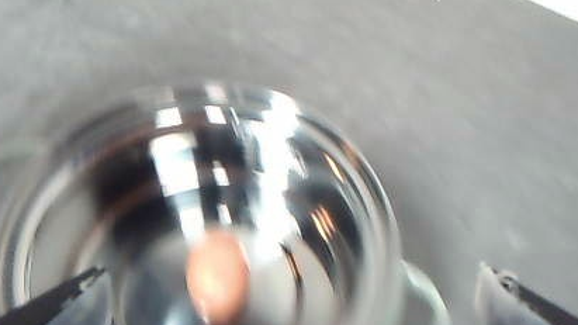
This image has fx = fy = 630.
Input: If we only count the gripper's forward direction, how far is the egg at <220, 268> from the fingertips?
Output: 233 millimetres
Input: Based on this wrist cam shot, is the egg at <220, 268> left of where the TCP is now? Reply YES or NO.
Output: YES
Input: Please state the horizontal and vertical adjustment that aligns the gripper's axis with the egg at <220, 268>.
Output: 54 millimetres left and 135 millimetres down
